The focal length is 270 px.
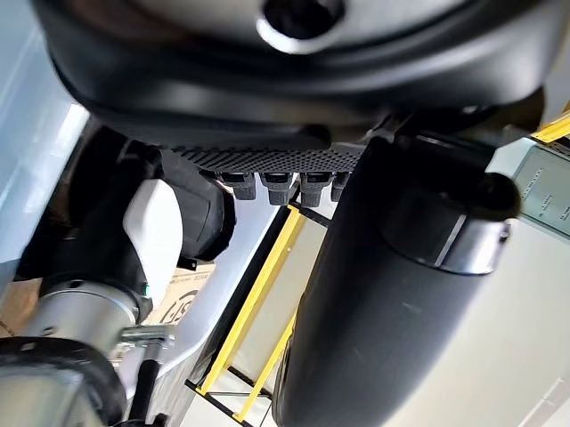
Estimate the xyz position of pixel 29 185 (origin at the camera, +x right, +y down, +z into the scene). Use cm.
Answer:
(-18.9, -2.7, 18.7)

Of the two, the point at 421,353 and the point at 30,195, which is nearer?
the point at 421,353

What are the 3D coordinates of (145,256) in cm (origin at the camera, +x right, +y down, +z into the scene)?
(-11.8, 2.6, 20.9)

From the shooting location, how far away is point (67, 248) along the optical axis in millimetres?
197

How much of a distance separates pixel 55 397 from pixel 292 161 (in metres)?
0.167

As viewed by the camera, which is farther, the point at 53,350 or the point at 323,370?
the point at 53,350

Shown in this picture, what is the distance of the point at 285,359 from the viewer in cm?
9.3

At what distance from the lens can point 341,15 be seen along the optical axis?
4.1cm

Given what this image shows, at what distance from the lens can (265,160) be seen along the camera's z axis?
0.094m

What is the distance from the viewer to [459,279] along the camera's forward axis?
0.055m

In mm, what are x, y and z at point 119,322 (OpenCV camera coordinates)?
(-120, 67, 181)

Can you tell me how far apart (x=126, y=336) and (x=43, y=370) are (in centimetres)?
5.0

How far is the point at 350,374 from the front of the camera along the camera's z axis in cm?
7.2

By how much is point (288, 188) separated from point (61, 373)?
0.509ft

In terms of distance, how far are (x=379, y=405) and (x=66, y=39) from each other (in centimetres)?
10.7

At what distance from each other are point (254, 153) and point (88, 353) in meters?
0.158

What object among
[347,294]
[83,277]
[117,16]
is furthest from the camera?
[83,277]

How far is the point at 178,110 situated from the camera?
0.052m

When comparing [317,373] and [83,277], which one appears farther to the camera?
[83,277]

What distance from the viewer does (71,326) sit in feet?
0.520

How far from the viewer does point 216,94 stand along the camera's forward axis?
0.160ft

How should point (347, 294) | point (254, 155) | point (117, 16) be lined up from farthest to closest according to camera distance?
point (254, 155) → point (347, 294) → point (117, 16)
